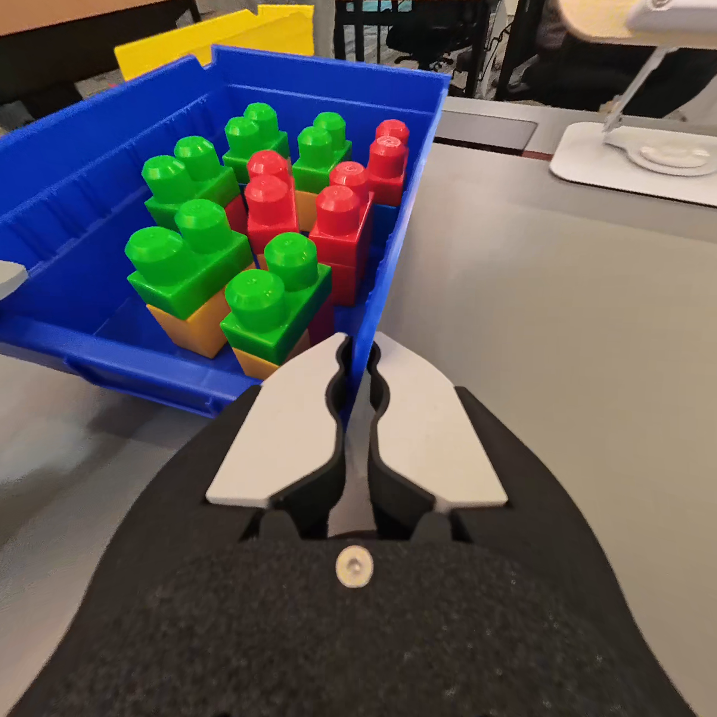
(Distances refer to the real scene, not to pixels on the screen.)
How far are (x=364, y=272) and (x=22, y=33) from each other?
0.53 metres

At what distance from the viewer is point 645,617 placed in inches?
5.06

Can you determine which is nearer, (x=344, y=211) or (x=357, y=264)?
(x=344, y=211)

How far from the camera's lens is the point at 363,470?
0.17 meters

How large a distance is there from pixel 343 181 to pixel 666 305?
0.831 ft

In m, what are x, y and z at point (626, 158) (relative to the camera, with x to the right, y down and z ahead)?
(0.308, -0.230, 0.346)

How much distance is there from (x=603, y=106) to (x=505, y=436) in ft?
5.93

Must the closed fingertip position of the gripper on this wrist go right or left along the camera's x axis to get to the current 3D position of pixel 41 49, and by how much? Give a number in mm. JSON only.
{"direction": "left", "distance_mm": 399}

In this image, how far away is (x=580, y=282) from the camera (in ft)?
0.80

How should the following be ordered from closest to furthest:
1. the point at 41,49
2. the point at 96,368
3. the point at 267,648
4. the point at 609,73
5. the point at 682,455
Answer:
the point at 267,648 < the point at 96,368 < the point at 682,455 < the point at 41,49 < the point at 609,73

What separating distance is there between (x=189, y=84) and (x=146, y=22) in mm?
401

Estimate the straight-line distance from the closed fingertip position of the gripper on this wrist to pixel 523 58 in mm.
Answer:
1864

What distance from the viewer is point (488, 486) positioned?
0.216 feet

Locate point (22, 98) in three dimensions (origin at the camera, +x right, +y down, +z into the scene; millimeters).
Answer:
(-436, -338, 391)

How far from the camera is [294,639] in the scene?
0.136ft

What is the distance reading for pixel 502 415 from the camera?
0.18 meters

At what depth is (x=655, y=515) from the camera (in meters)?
0.15

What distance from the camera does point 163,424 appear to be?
0.629 ft

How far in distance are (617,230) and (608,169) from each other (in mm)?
113

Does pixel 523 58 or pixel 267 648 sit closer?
pixel 267 648

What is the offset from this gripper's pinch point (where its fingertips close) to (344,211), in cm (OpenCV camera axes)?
(-0.8, -7.7, 3.3)

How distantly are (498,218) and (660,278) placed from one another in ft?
0.46

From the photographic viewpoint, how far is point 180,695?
0.04 meters

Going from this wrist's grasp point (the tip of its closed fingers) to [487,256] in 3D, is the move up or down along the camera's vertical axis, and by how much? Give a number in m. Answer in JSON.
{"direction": "up", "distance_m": 0.081}

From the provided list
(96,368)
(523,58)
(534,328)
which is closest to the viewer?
(96,368)

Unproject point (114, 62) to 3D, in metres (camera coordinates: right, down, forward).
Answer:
(-0.361, -0.438, 0.446)
